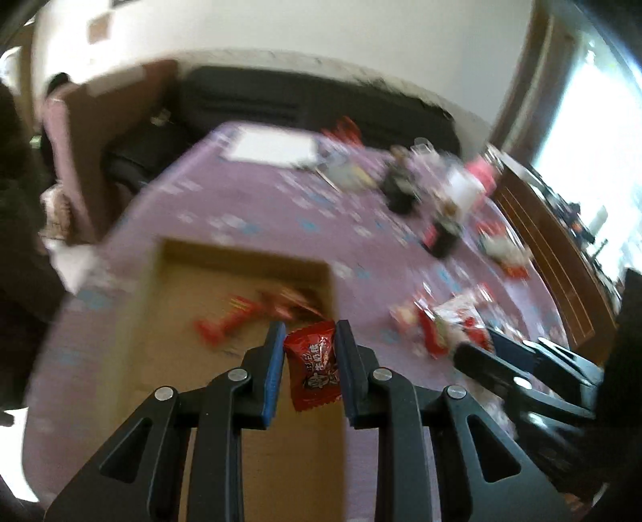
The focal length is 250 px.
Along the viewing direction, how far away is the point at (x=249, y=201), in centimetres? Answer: 37.3 centimetres.
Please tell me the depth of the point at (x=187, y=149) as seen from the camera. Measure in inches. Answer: 46.1 inches.
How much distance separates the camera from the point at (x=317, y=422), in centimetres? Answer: 19.0 centimetres.
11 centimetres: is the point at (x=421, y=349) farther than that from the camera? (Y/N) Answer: Y.
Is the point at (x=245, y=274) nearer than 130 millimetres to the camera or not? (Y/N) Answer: N.
